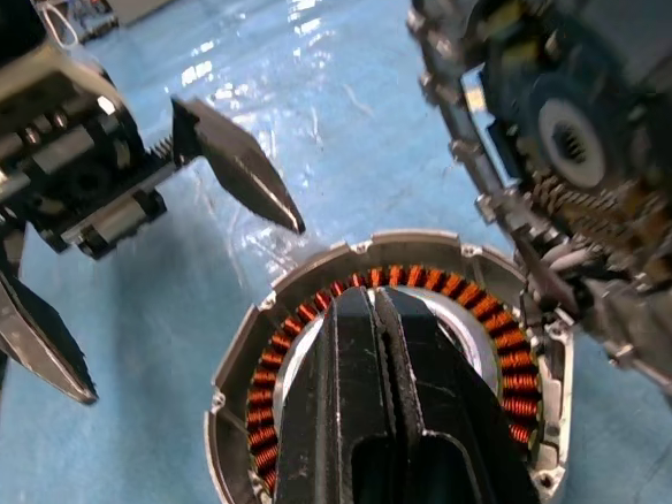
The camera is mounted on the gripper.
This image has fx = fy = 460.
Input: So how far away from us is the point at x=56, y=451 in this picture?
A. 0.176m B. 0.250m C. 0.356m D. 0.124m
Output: A.
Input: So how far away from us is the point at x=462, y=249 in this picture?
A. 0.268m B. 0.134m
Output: B.
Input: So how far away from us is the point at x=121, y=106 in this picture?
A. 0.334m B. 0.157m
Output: B.
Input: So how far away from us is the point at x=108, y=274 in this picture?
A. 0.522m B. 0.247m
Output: B.
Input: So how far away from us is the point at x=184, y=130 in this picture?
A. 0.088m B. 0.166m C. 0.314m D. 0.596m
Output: B.
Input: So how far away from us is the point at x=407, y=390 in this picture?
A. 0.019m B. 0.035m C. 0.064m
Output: C.
